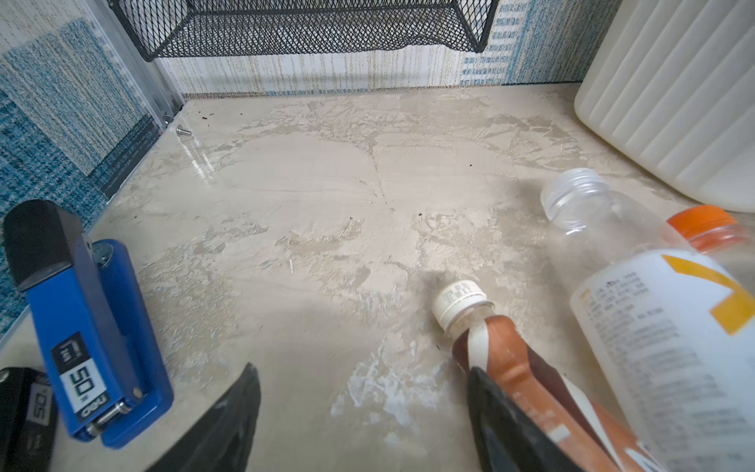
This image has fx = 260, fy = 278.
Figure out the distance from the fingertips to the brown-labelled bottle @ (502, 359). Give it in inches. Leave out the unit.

3.0

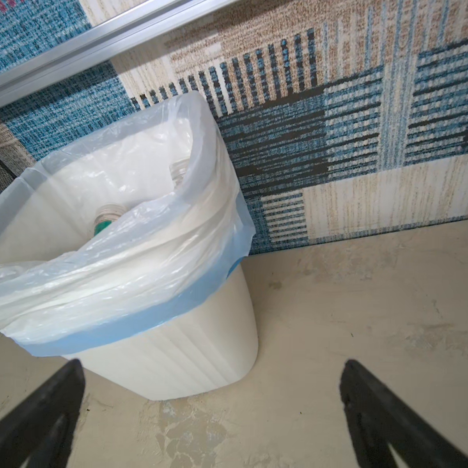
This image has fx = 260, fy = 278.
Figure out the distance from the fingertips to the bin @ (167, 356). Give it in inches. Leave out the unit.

7.5

